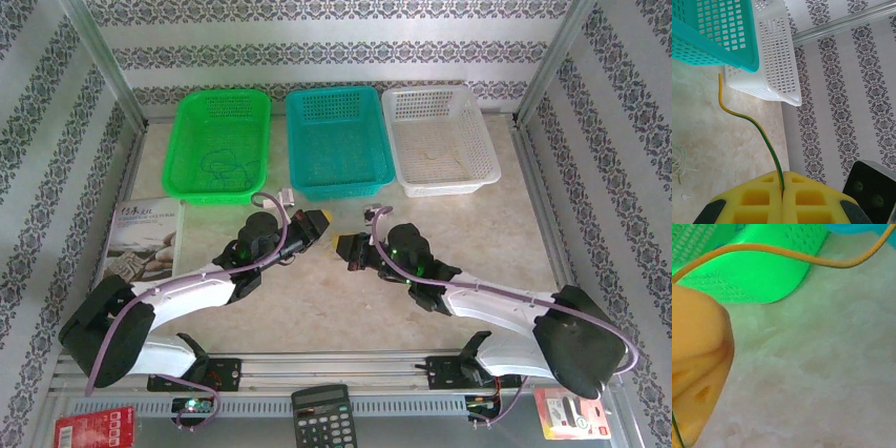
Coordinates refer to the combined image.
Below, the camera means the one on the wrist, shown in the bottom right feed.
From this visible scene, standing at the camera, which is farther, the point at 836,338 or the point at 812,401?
the point at 836,338

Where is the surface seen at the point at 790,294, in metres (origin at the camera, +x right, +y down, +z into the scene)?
(0.005, -0.040, 0.413)

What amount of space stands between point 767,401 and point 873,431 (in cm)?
9.9

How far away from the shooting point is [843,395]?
0.303 metres

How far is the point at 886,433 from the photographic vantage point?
26.7 cm

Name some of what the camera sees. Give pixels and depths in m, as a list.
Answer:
- table (836, 394): 0.307 m

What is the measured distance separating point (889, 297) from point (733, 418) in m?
0.158

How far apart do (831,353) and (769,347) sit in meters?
0.069

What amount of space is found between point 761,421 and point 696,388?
0.812ft

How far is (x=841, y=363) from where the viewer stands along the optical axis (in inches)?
12.71

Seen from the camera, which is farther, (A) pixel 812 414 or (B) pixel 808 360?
(B) pixel 808 360

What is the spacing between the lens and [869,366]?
307 millimetres

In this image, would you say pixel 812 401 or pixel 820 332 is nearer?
pixel 812 401

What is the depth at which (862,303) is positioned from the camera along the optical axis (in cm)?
35.1

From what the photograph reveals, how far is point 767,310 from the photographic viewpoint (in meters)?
0.420

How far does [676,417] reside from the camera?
0.092 m

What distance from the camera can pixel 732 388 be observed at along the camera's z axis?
0.375 metres

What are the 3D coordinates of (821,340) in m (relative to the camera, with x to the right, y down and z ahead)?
(0.030, 0.005, 0.350)
